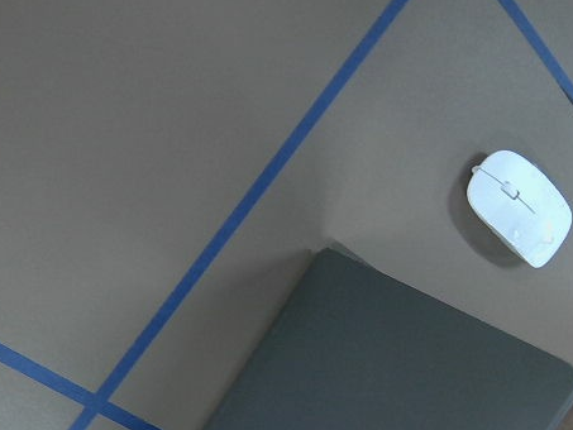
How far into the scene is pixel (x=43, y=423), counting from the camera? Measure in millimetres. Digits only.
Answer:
361
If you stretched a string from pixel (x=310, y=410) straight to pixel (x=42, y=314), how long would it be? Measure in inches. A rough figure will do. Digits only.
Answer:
7
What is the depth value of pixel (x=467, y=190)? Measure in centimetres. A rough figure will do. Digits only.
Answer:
46
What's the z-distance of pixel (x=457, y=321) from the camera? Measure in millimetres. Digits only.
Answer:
296
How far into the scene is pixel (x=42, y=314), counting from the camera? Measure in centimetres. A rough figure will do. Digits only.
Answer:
35
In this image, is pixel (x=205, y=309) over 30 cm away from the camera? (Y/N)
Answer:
Y.
